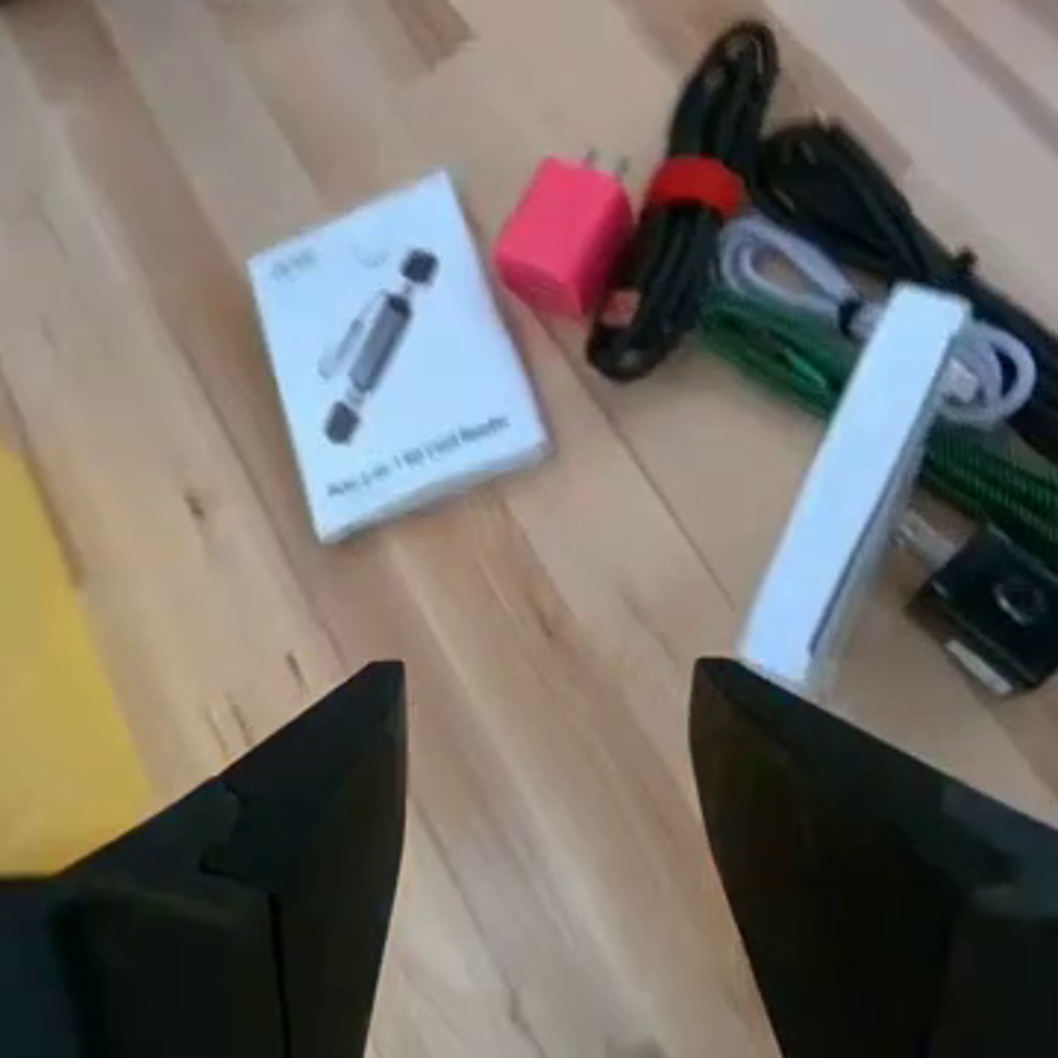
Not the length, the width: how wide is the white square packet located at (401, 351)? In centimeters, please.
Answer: 8.4 cm
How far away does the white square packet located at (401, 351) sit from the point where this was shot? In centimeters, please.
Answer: Roughly 33.9 cm.
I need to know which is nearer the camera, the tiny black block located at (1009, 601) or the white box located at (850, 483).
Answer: That's the white box.
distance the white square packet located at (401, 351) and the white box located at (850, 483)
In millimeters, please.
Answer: Straight line: 188 mm.
